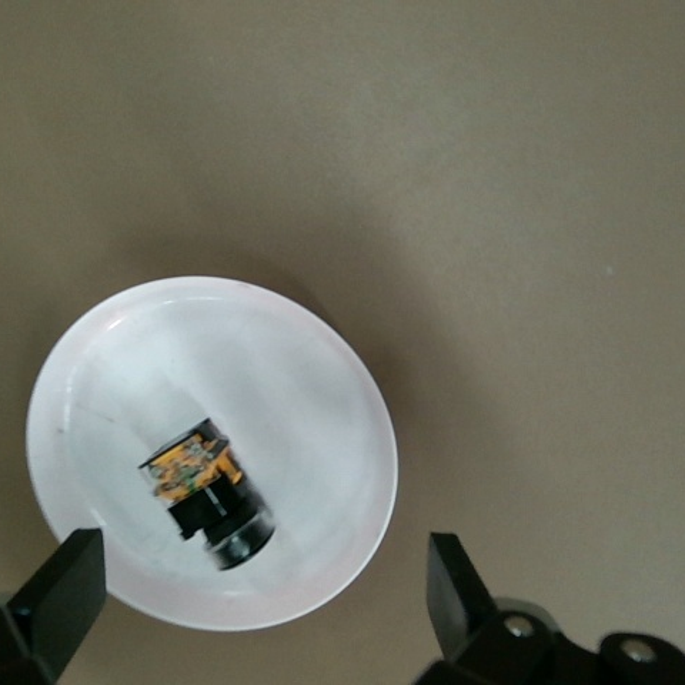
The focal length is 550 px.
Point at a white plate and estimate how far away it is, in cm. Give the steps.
Location: (171, 353)
Edge pixels: (82, 317), (345, 587)
Apparent size = sqrt((345 - 82)**2 + (587 - 317)**2) = 377 px
Physical size ~ 18.6 cm
Distance from the camera = focal length * physical size / apparent size = 550 * 18.6 / 377 = 27.1 cm
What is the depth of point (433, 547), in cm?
14.1
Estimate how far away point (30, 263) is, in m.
0.28
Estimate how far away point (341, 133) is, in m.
0.25
